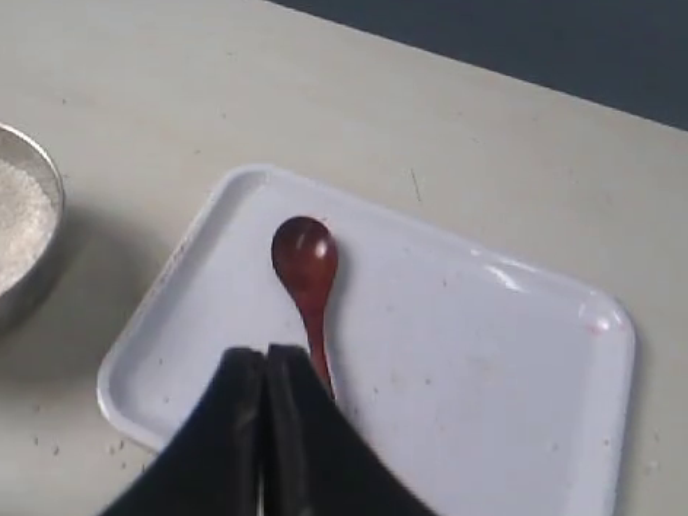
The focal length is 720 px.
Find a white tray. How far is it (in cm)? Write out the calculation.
Location: (481, 366)
Edges: (154, 287), (620, 447)
Span in the image = √((620 - 154)² + (447 - 287)²) = 493 px
Real span ≈ 25.8 cm
Distance = focal length × real span / span in the image = 720 × 25.8 / 493 = 37.7 cm
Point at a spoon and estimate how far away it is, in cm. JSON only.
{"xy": [303, 242], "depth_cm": 42.6}
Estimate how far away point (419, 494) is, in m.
0.354
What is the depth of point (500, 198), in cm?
47.0
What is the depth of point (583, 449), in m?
0.372
